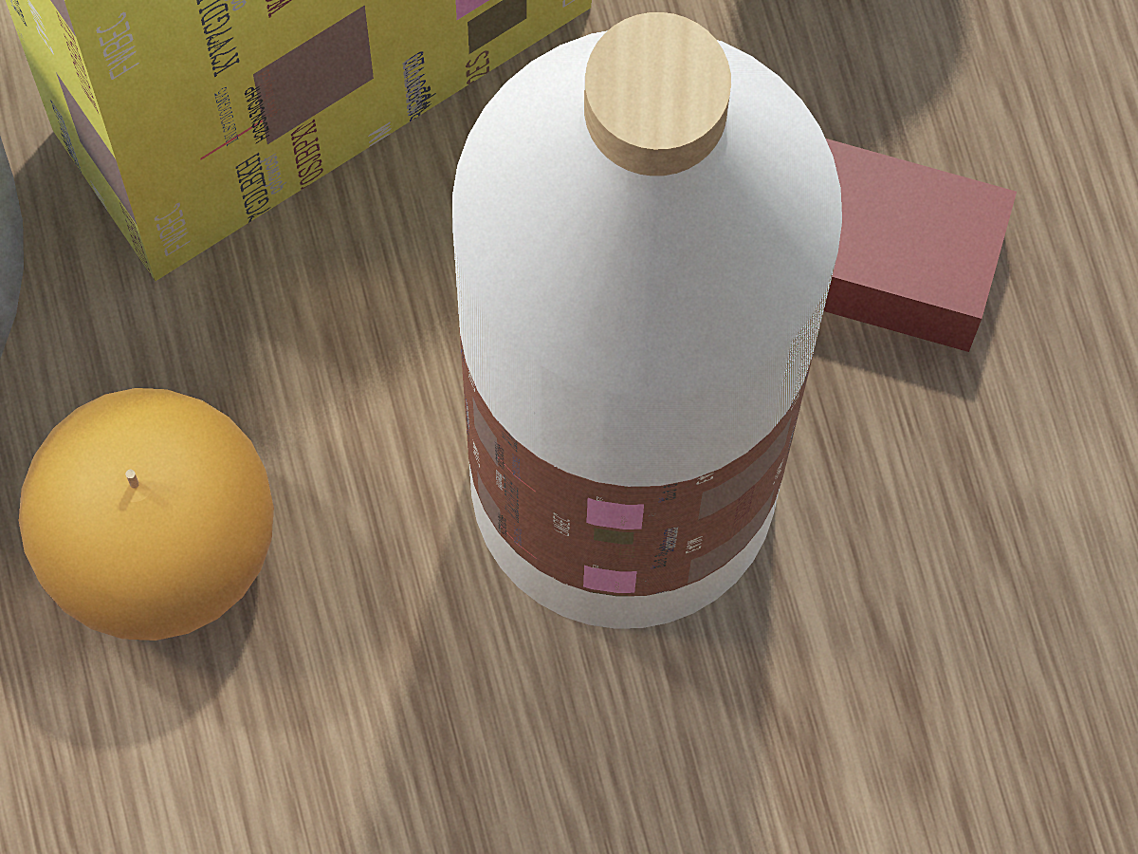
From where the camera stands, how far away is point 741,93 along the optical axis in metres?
0.781

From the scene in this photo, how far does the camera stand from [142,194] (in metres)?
0.988

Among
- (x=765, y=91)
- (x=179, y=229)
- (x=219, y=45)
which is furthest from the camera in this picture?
(x=179, y=229)

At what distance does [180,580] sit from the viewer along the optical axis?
3.197ft

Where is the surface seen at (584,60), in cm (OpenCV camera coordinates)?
(0.3, -8.0, 79.2)

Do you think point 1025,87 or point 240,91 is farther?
point 1025,87

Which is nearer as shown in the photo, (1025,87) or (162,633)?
(162,633)

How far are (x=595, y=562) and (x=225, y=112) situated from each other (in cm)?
15.7

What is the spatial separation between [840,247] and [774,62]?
0.077 meters

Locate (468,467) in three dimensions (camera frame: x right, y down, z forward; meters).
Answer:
(-0.029, 0.012, 1.039)

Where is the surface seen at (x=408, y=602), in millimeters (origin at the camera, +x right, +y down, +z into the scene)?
(-46, 50, 1028)

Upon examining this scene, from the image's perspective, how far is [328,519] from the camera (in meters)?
1.035

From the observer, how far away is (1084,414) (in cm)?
104.5

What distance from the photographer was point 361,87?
1020 millimetres

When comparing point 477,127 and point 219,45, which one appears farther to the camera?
point 219,45

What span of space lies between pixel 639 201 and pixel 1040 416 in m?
0.311

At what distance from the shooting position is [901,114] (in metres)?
1.070

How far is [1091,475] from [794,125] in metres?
0.270

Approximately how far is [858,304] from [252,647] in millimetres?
199

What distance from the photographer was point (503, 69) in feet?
3.521

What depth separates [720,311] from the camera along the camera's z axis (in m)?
0.789

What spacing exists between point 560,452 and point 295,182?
0.218 meters

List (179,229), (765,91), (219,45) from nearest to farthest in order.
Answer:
(765,91), (219,45), (179,229)
